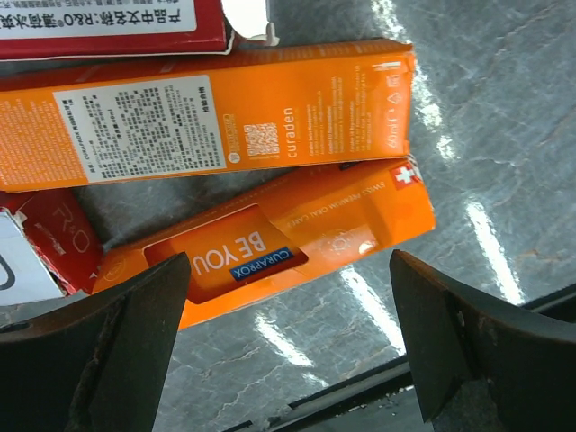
From where the picture was taken, the red carton near (x=108, y=22) is about 10.3 cm away.
The distance between the lens and point (x=173, y=304) is 13.0 cm.
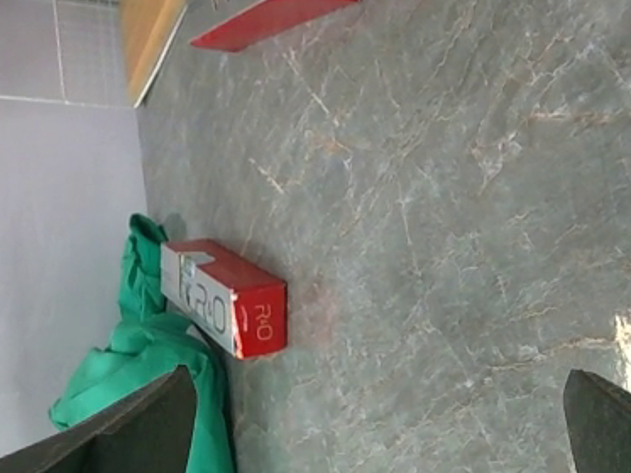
From where the picture was taken, the lone carton near (x=224, y=296) is about 45.8 cm away.
The distance between the lens and point (x=278, y=31) is 45.3 cm.
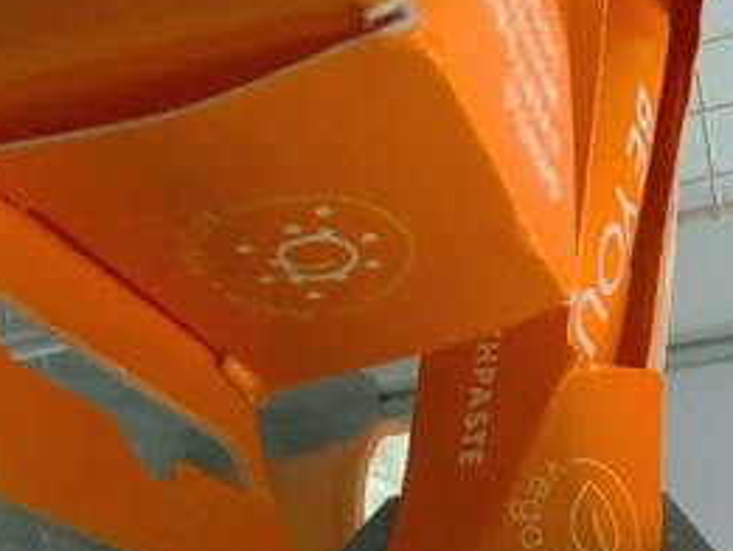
From where the picture was taken, the orange toothpaste carton near (x=537, y=496) is about 10.6 cm away.
The distance between the lens and point (x=228, y=172) is 7.3 cm.
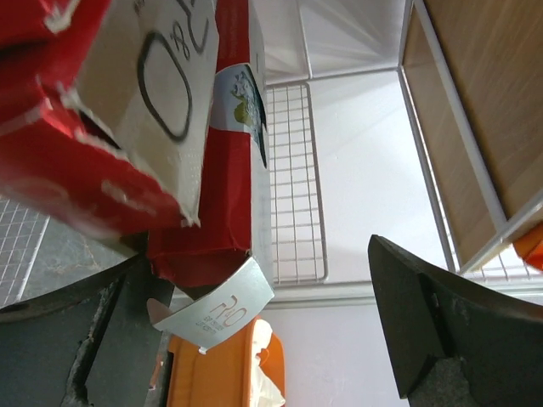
From where the picture was taken, point (x=415, y=217) is about 56.4 cm away.
The distance between the lens and point (x=8, y=134) is 5.5 cm.
